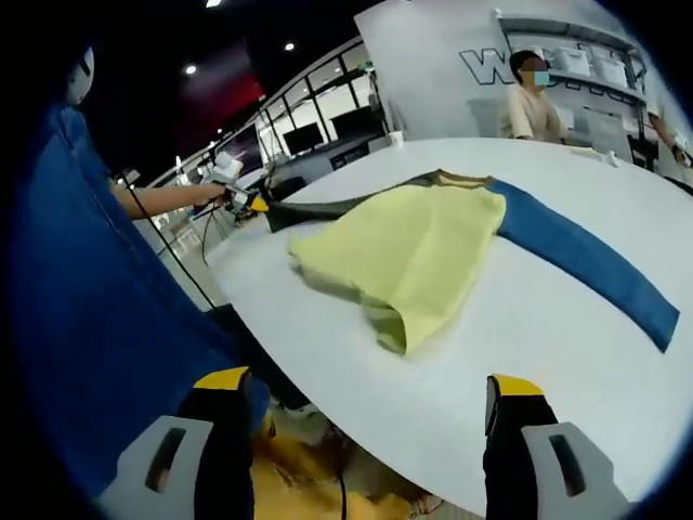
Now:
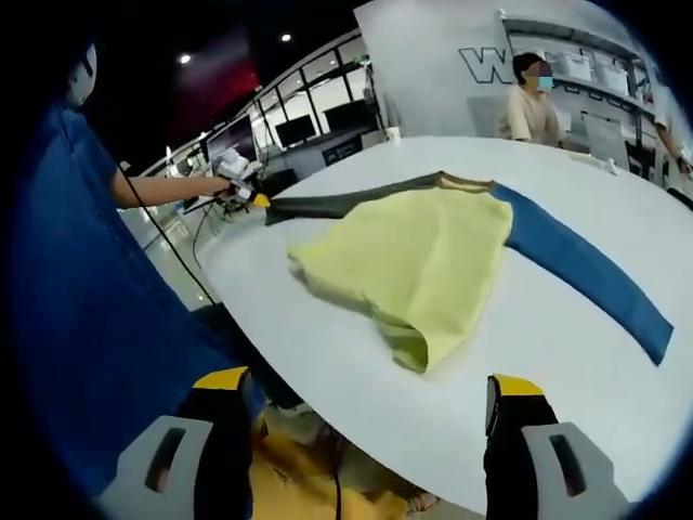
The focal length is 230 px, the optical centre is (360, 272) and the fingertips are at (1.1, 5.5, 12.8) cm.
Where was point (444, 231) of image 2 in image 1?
[435, 224]
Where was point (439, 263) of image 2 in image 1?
[427, 254]
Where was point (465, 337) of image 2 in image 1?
[448, 318]
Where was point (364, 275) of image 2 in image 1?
[355, 265]
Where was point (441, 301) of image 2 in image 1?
[426, 288]
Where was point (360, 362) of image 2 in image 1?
[345, 345]
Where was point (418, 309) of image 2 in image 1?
[404, 295]
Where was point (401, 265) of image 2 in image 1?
[391, 256]
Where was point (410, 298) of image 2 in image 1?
[397, 286]
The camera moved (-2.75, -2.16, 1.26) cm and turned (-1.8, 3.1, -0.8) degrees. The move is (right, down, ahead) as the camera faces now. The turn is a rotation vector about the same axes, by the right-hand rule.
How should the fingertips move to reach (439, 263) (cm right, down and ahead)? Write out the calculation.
In image 1: (427, 254)
Lens distortion: small
With the camera's turn undone = (427, 254) rotated by (1.8, -3.1, 0.8) degrees = (414, 248)
Shift in x = 414 - 439 = -25 px
Pixels from centre = 414 - 360 = 54 px
Depth = (focal length * move right - pixels from centre * move ahead) / shift = (230 * (-2.75) - 54 * 1.26) / (-25) = (-632.5 - 68.04) / (-25) = -700.54 / (-25) = 28.0 cm
Right of the camera ~ 9.9 cm
Down from the camera ~ -1.1 cm
From the fingertips = (right, down, depth) - fingertips = (9.9, -1.1, 28.0) - (1.1, 5.5, 12.8) = (8.8, -6.6, 15.2) cm
Would closing now pinch that exact spot? no
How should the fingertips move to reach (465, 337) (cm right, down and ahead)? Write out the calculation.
In image 1: (448, 318)
Lens distortion: too large to triangulate
Estimated depth ~ 19.2 cm
Right of the camera ~ 9.7 cm
Down from the camera ~ 6.0 cm
From the fingertips = (right, down, depth) - fingertips = (9.7, 6.0, 19.2) - (1.1, 5.5, 12.8) = (8.6, 0.5, 6.4) cm
Would closing now pinch that exact spot? no
